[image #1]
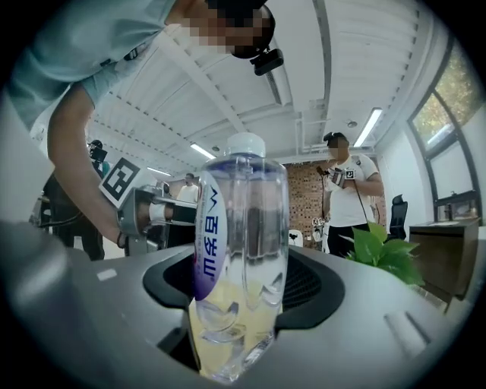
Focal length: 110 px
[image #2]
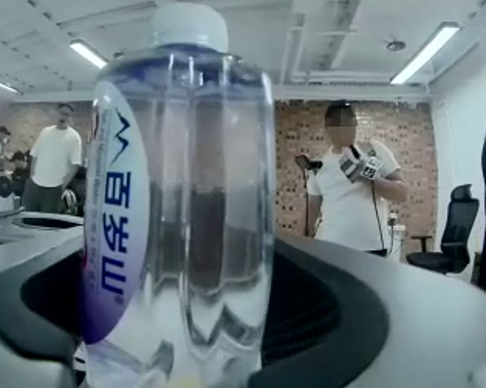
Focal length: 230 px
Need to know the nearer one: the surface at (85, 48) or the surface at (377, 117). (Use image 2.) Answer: The surface at (85, 48)
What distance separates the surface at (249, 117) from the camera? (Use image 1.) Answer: 2.28 meters
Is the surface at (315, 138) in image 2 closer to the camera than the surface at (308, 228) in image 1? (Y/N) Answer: N
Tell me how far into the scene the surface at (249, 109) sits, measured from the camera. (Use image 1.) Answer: 2.05 meters
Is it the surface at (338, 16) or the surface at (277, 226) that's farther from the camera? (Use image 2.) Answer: The surface at (277, 226)
